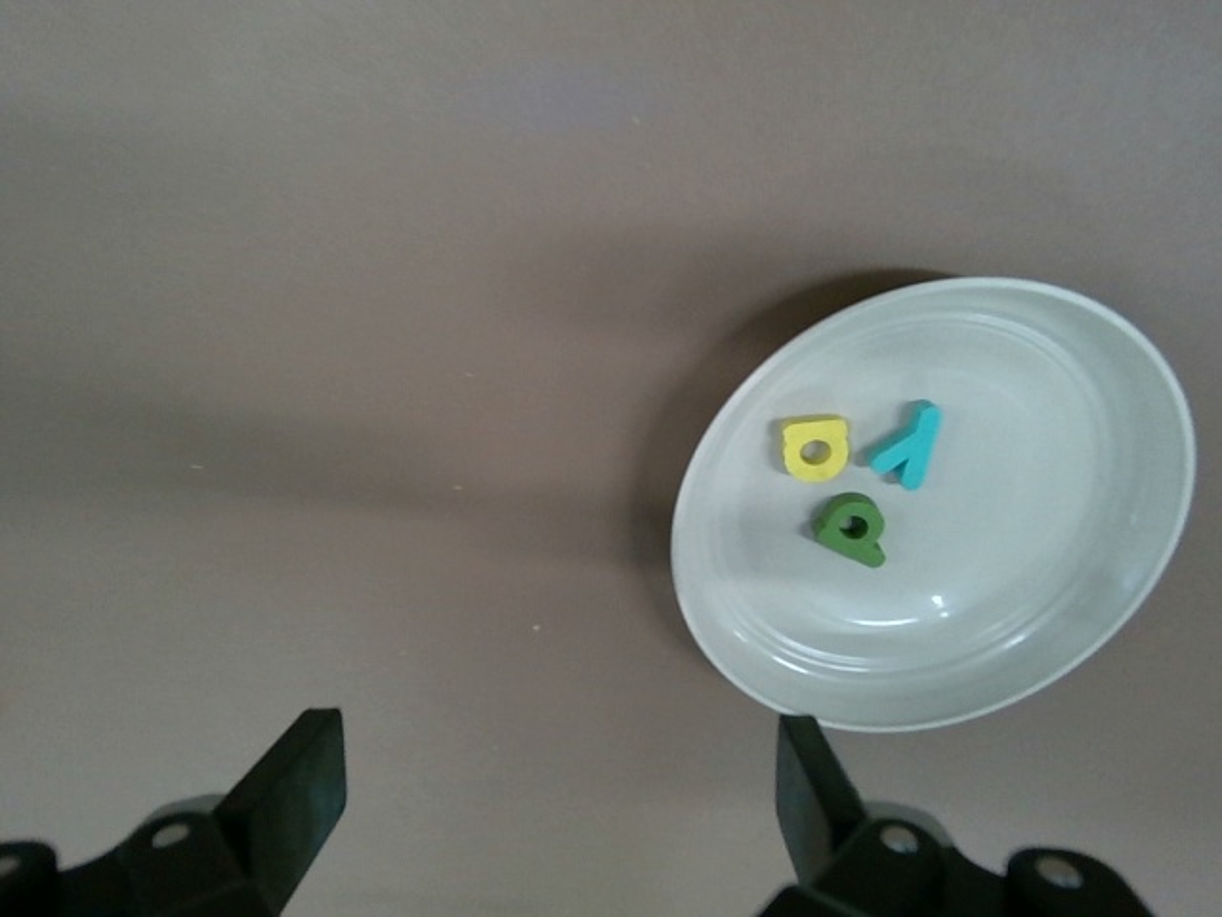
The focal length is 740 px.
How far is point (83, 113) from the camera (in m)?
0.235
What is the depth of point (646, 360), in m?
0.275
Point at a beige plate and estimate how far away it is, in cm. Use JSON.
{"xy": [1070, 633], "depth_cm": 31.3}
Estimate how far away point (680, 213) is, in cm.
25.3
